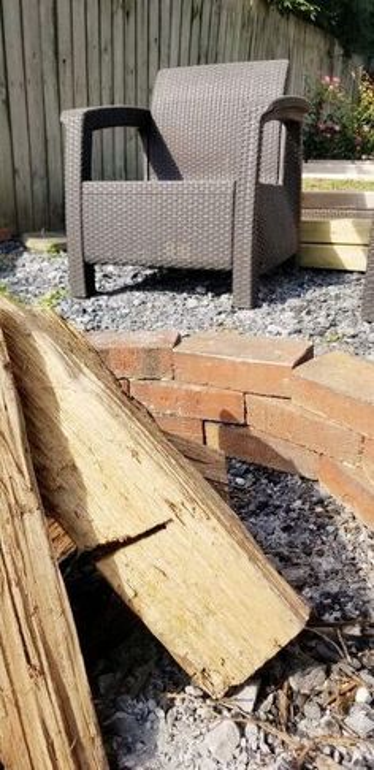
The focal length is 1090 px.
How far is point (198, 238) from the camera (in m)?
2.06
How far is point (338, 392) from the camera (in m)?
1.48
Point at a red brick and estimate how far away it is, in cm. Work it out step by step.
Pixel: (240, 362)
Opposite edges: (175, 358), (309, 357)
Size in the image = √((309 − 175)² + (358 − 357)²) = 134 px
Actual size ≈ 19.5 cm
Distance = focal length × actual size / size in the image = 1090 × 19.5 / 134 = 158.6 cm
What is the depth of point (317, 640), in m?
1.29
